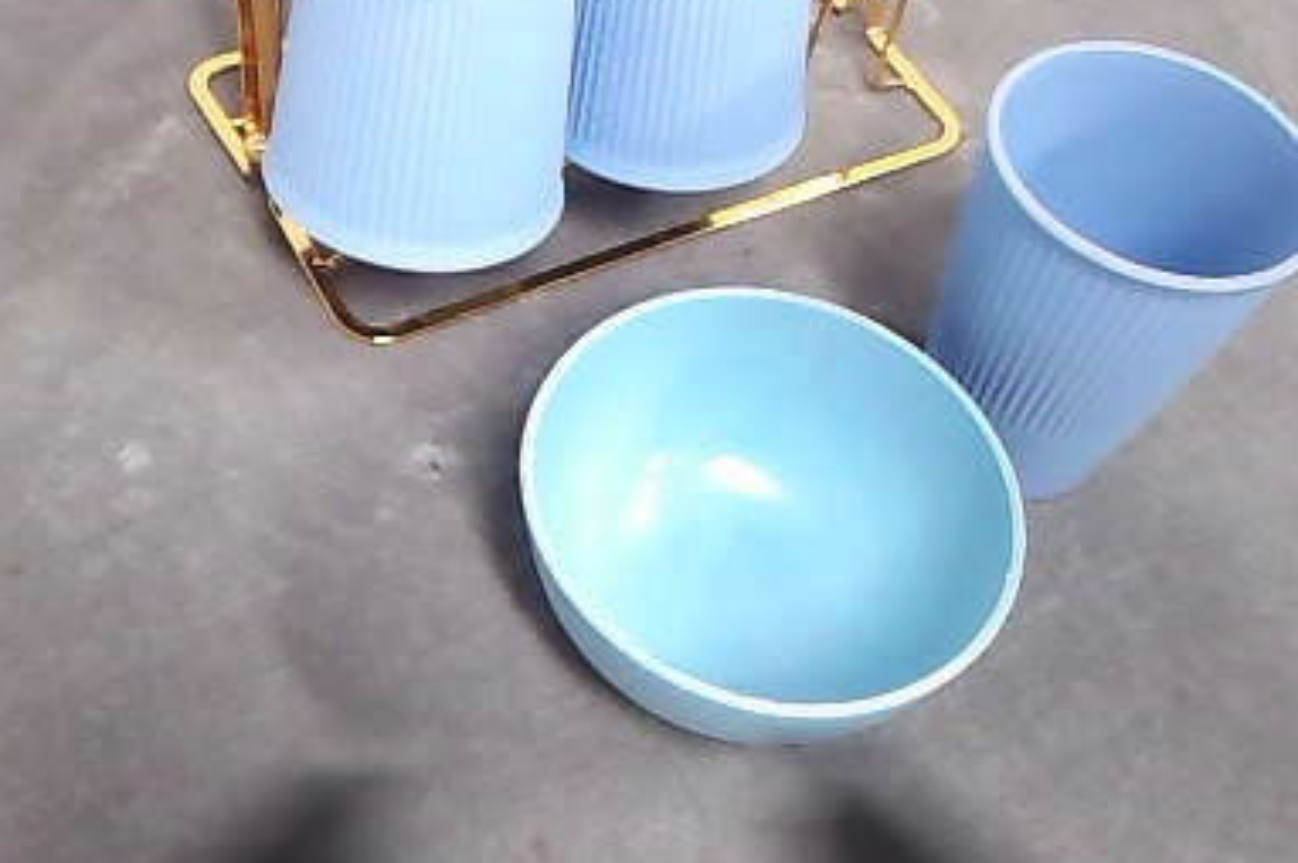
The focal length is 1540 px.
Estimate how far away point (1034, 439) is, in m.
0.416
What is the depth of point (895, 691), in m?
0.330
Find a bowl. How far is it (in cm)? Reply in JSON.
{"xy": [773, 504], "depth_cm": 41.1}
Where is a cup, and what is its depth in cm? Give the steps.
Position in the image: (1150, 191)
Opposite edges: (989, 137), (1207, 356)
Apparent span = √((1207 - 989)² + (356 - 137)²) = 309 px
True span ≈ 7.5 cm
Depth = focal length × true span / apparent span = 1540 × 7.5 / 309 = 37.4 cm
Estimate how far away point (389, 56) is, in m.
0.368
